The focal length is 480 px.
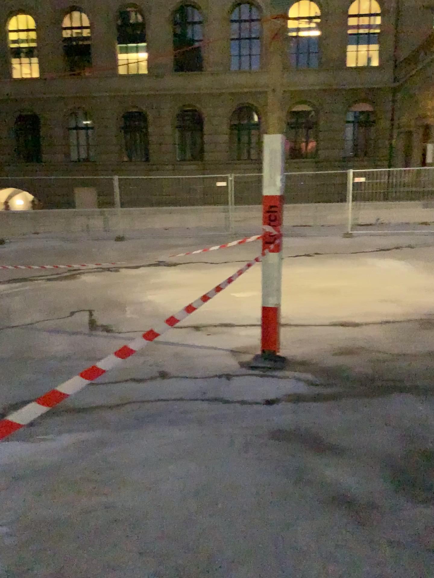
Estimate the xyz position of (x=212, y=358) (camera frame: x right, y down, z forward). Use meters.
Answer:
(-0.03, 0.71, 4.45)

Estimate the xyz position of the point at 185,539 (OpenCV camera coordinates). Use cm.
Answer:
(-14, 118, 220)

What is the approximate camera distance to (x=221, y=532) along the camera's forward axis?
223 cm

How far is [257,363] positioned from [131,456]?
5.53 ft

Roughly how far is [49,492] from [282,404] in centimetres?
170

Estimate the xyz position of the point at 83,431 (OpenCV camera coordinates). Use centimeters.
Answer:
(-89, 100, 323)

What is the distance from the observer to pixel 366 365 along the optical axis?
421 cm

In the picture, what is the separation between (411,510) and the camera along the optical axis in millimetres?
2328

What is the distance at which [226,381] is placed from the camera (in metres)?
4.00

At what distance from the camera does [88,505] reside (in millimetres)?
2475

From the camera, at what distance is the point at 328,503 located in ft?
7.89

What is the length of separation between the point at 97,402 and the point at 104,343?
1.31 m

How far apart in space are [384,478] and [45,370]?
3.04 m

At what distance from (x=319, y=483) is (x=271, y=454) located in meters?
0.38

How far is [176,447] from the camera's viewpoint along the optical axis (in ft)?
9.84

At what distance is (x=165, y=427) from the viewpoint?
3.27 meters

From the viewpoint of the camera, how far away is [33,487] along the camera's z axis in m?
2.65
